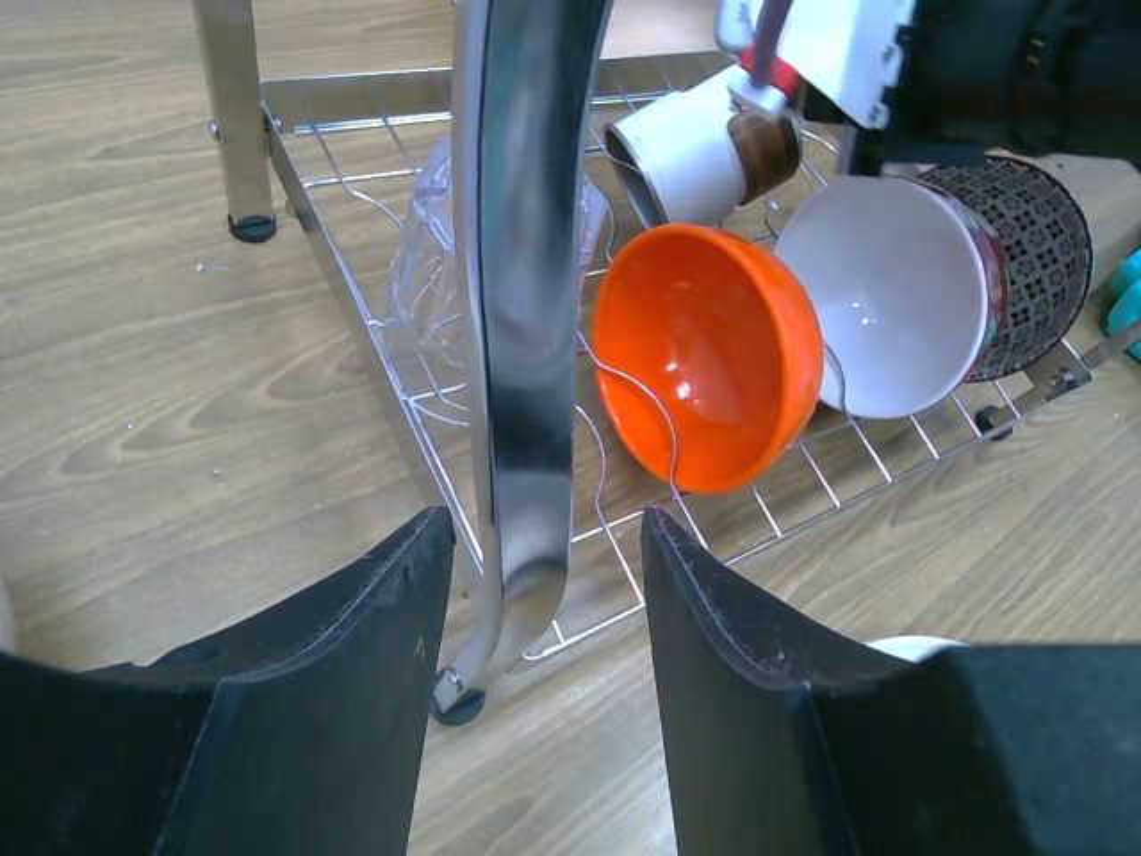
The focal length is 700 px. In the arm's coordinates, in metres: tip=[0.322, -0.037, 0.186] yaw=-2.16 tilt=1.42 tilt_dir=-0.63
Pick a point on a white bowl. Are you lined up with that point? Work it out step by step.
White bowl: at (885, 257)
Where the gripper would land, going straight down: (456, 685)
Error right in the picture ≈ 0.172 m
Error up in the picture ≈ 0.179 m
Picture right, in the arm's axes = (cos(yaw), sin(yaw)) = (cos(-2.16), sin(-2.16)) = (-0.556, -0.831)
Picture up, in the arm's axes = (-sin(yaw), cos(yaw)) = (0.831, -0.556)
Move = error right * picture right + error up * picture up = 0.172 * (-0.556, -0.831) + 0.179 * (0.831, -0.556) = (0.053, -0.242) m
Target = tip + move = (0.322, -0.037) + (0.053, -0.242) = (0.375, -0.279) m
Distance to move = sqrt(0.053^2 + (-0.242)^2) = 0.248 m
Lined up (within 0.02 m)? 0.248 >= 0.02, so no
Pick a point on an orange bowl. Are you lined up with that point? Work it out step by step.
Orange bowl: at (703, 316)
Where the gripper would land, going straight down: (456, 685)
Error right in the picture ≈ 0.088 m
Error up in the picture ≈ 0.147 m
Picture right, in the arm's axes = (cos(yaw), sin(yaw)) = (cos(-2.16), sin(-2.16)) = (-0.556, -0.831)
Picture up, in the arm's axes = (-sin(yaw), cos(yaw)) = (0.831, -0.556)
Move = error right * picture right + error up * picture up = 0.088 * (-0.556, -0.831) + 0.147 * (0.831, -0.556) = (0.073, -0.155) m
Target = tip + move = (0.322, -0.037) + (0.073, -0.155) = (0.395, -0.192) m
Distance to move = sqrt(0.073^2 + (-0.155)^2) = 0.171 m
Lined up (within 0.02 m)? 0.171 >= 0.02, so no
